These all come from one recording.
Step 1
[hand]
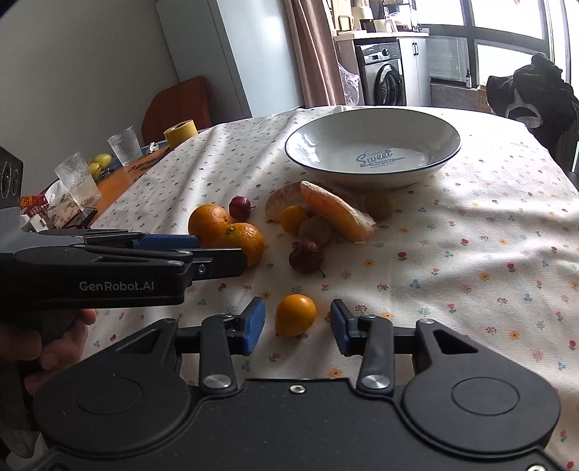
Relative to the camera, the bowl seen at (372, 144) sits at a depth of 32.9 cm.
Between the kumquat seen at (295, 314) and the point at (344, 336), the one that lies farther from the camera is the kumquat seen at (295, 314).
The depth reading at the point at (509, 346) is 11.4 cm.
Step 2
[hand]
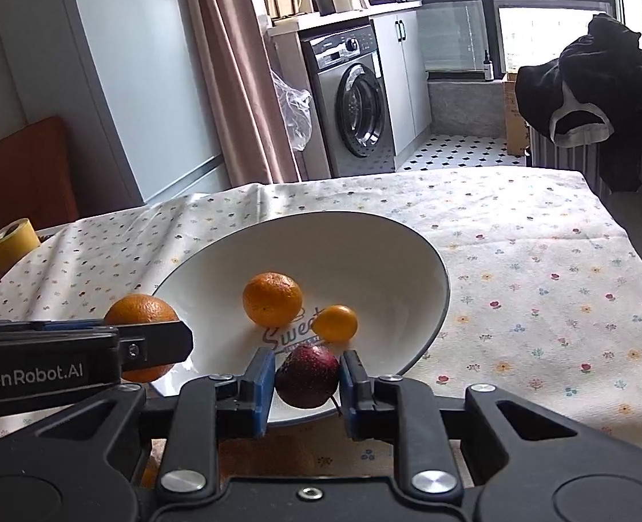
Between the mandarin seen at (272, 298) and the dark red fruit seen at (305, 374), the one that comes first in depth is the dark red fruit.
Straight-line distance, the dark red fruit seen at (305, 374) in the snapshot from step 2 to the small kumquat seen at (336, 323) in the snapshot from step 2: 13.5 cm.
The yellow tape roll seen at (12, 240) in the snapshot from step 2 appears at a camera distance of 48.8 cm.
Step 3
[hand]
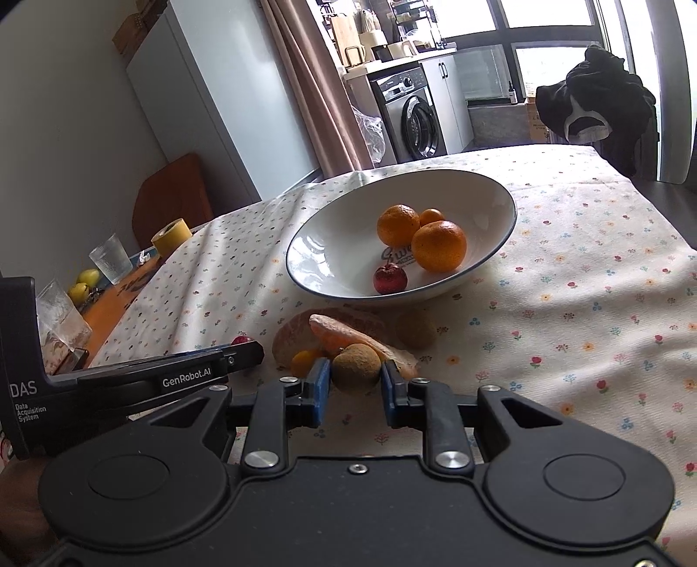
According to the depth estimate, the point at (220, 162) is 100.1 cm from the camera.
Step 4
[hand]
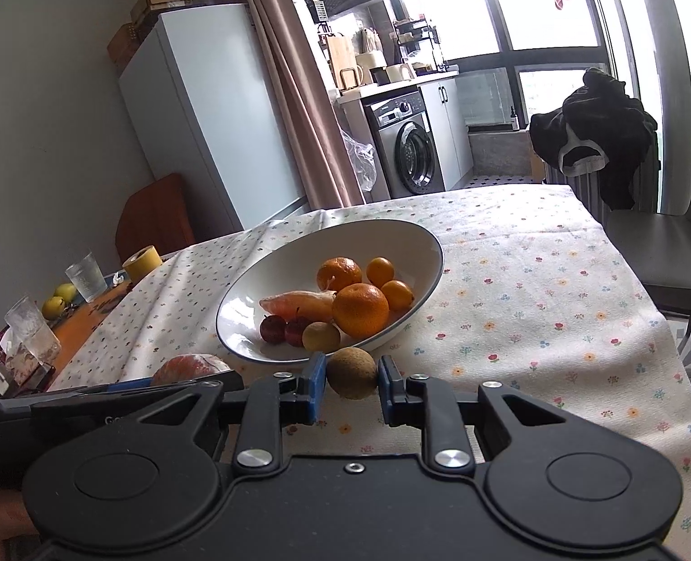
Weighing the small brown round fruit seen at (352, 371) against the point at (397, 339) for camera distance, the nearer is the small brown round fruit seen at (352, 371).
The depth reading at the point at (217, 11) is 84.1 cm.
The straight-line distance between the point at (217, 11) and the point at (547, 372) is 134.2 cm.
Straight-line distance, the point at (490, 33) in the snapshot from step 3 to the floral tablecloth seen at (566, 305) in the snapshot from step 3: 273.2 cm.
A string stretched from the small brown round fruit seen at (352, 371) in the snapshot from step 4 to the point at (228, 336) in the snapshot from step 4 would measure 16.9 cm.
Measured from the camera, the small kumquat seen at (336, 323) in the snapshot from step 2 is 25.9 cm away.
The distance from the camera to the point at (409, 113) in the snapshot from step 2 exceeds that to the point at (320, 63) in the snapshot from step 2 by 76.8 cm.
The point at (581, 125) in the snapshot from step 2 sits 89.4 cm from the camera.
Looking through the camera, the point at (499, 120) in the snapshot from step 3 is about 221.3 cm away.
